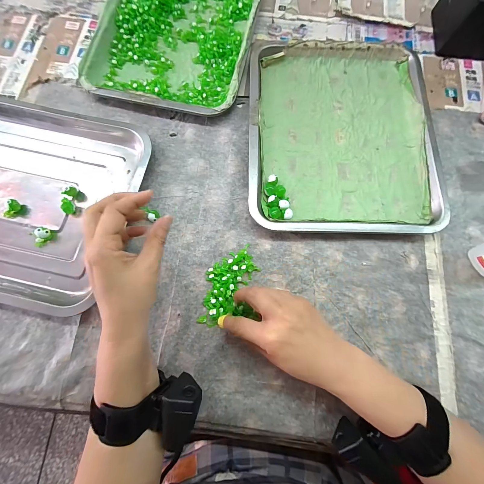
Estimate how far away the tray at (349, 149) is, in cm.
33.2
